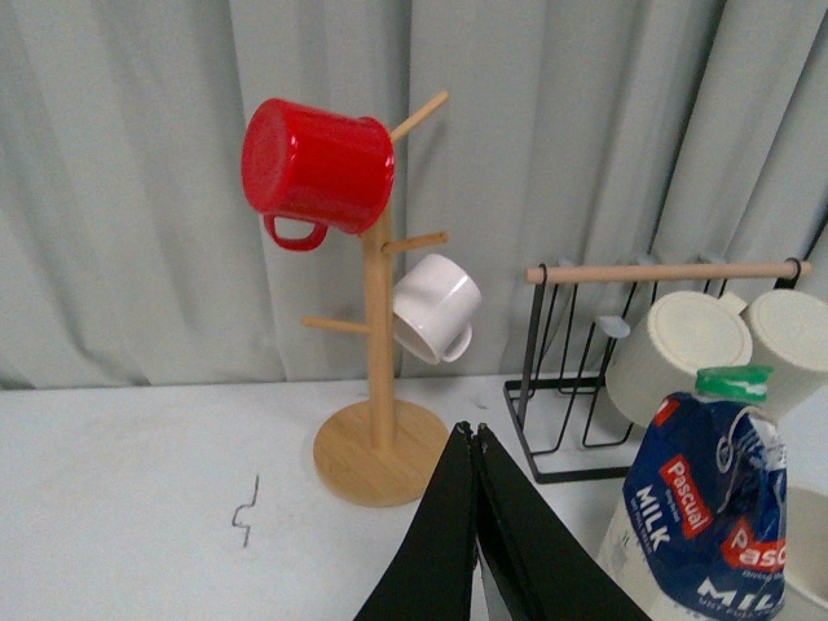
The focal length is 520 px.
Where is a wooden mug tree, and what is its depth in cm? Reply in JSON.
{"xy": [378, 449], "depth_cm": 46.4}
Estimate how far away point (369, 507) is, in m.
0.428
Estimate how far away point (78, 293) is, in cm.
47.3
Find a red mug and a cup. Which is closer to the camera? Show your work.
Red mug: pixel (317, 167), depth ≈ 28.2 cm
Cup: pixel (435, 296), depth ≈ 41.2 cm
Comparison: 28.2 < 41.2
Closer: red mug
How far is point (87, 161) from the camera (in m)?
0.385
